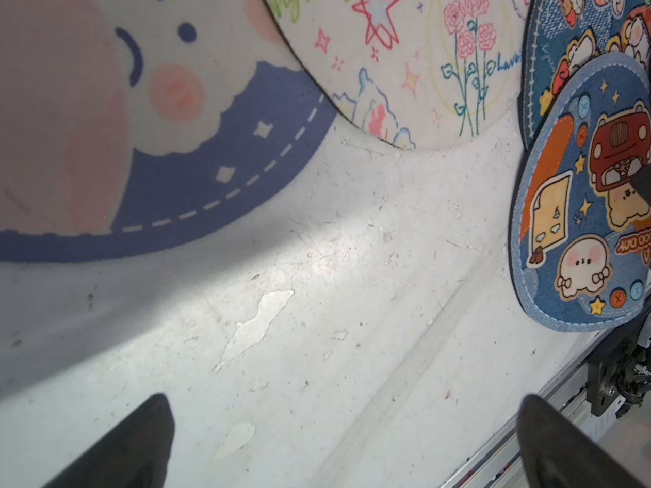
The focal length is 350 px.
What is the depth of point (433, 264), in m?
0.179
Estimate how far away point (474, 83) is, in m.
0.168
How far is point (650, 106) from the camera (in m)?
0.264
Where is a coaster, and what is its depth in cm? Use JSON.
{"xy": [583, 225], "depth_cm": 24.7}
